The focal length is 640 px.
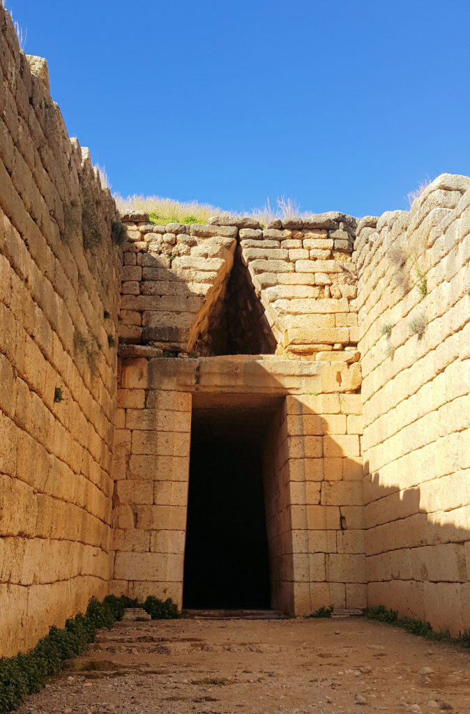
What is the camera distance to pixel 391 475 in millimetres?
7941

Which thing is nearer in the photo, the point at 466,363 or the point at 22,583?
the point at 22,583

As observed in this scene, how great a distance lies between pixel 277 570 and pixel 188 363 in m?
3.53

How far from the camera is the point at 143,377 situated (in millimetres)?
9328

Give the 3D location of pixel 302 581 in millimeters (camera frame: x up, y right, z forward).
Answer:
(-3019, 915, 8578)

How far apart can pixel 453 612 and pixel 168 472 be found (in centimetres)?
423

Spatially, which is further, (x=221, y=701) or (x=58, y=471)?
(x=58, y=471)

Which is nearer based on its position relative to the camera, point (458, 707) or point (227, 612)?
point (458, 707)

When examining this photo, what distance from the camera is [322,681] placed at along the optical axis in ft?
15.8

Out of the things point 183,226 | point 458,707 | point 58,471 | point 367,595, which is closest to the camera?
point 458,707

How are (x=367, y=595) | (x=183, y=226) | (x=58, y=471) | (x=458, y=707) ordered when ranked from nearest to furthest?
1. (x=458, y=707)
2. (x=58, y=471)
3. (x=367, y=595)
4. (x=183, y=226)

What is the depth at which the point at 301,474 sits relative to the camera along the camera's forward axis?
902cm

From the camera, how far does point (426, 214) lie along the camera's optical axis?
7375 millimetres

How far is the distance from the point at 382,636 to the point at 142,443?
4081 millimetres

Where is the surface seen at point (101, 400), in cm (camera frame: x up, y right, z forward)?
(-55, -168, 799)

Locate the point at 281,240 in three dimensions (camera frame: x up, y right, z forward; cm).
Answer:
(189, 75, 1035)

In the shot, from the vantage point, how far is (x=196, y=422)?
36.2 feet

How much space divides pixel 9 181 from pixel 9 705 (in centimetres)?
342

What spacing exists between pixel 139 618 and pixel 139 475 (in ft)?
6.15

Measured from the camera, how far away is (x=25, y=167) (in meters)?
4.95

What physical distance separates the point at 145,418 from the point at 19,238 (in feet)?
15.8

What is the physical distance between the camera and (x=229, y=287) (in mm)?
11320

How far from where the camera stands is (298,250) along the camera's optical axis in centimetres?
1027
